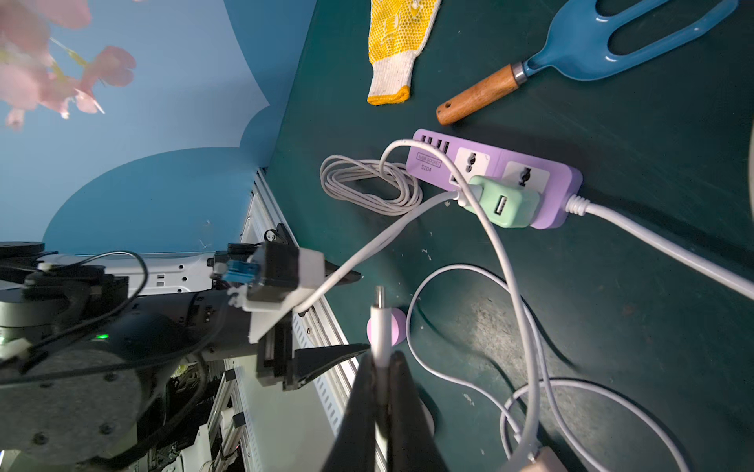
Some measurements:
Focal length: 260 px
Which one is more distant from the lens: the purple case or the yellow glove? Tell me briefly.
Farther: the yellow glove

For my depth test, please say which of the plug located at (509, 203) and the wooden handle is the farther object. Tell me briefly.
The more distant is the wooden handle.

